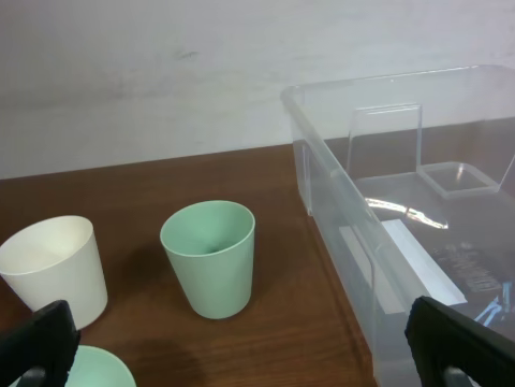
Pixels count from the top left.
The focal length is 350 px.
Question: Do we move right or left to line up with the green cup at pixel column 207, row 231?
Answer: Left for the green cup at pixel column 207, row 231.

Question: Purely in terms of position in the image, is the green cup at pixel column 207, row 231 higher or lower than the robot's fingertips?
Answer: The green cup at pixel column 207, row 231 is higher in the image.

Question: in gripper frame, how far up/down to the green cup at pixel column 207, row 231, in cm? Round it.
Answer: Move 10cm down.

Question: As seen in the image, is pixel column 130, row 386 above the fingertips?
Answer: No.

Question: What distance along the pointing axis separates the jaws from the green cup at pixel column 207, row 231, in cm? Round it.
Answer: Around 21cm to go.

